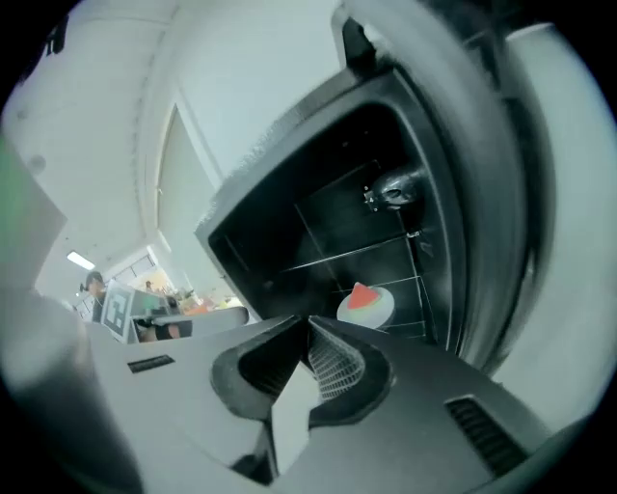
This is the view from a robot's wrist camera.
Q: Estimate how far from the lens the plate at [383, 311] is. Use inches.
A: Roughly 12.2 in.
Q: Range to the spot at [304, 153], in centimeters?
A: It's about 14.6 cm away.
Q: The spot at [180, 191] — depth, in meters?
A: It's roughly 1.107 m from the lens.
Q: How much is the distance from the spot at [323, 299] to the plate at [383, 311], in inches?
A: Looks like 8.0 in.
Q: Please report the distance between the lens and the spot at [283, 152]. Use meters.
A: Its depth is about 0.135 m.
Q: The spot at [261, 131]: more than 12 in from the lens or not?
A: Yes.
